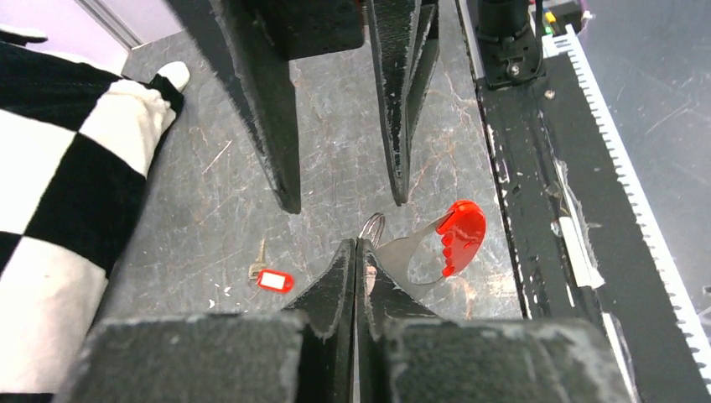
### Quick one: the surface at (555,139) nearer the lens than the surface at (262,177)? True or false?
true

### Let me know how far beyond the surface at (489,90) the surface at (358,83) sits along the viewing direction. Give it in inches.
3.1 in, approximately.

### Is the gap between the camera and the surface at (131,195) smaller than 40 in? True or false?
true

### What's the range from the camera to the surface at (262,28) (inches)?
The camera is 5.6 in from the surface at (262,28).

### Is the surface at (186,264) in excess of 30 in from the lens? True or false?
false

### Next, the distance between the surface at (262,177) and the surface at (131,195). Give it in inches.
They're about 7.9 in apart.

